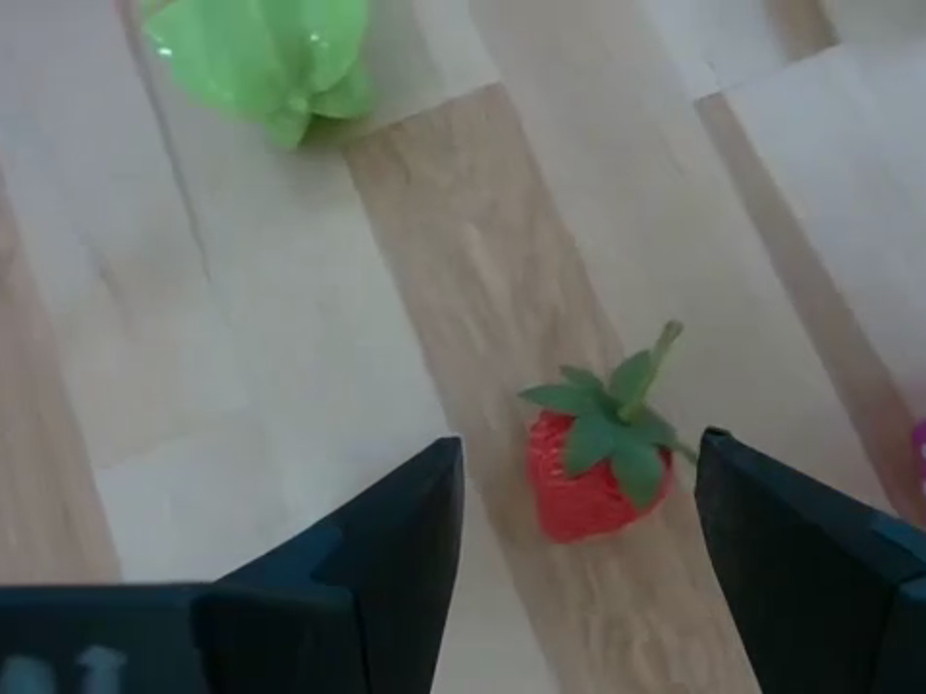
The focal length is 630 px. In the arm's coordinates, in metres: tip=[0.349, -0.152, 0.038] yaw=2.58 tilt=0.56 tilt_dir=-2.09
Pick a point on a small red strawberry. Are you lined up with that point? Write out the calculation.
Small red strawberry: pixel (599, 463)
Where the gripper would land: (571, 465)
Offset right in the image: about 0.006 m
Offset up in the image: about 0.000 m
Image right, in the arm's axes = (cos(yaw), sin(yaw)) = (cos(2.58), sin(2.58)) = (-0.846, 0.533)
Image up, in the arm's axes = (-sin(yaw), cos(yaw)) = (-0.533, -0.846)
Move = offset right * image right + offset up * image up = 0.006 * (-0.846, 0.533) + 0.000 * (-0.533, -0.846) = (-0.005, 0.003) m
New position = tip + move = (0.349, -0.152) + (-0.005, 0.003) = (0.344, -0.149) m
Distance to move = sqrt((-0.005)^2 + 0.003^2) = 0.006 m
Lined up (within 0.02 m)? 0.006 < 0.02, so yes
